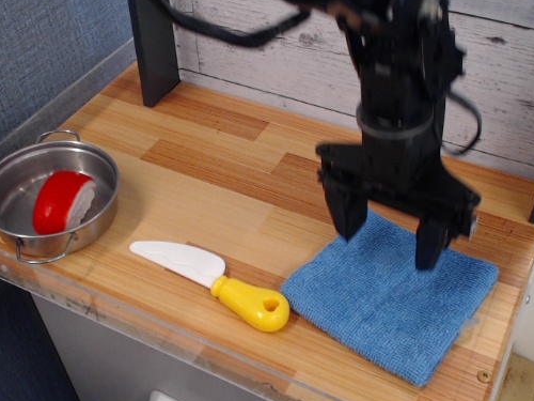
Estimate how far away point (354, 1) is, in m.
0.252
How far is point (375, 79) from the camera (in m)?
0.323
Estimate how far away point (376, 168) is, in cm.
36.7
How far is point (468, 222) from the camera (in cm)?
36.8
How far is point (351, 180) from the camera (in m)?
0.403
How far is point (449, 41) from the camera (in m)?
0.309
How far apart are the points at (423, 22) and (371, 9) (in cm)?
3.3
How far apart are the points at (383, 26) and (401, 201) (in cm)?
14.4
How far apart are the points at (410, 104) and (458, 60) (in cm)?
3.4
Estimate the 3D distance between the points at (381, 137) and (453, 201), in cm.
5.8
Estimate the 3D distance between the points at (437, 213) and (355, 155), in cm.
5.9
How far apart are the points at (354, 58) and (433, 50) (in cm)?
4.4
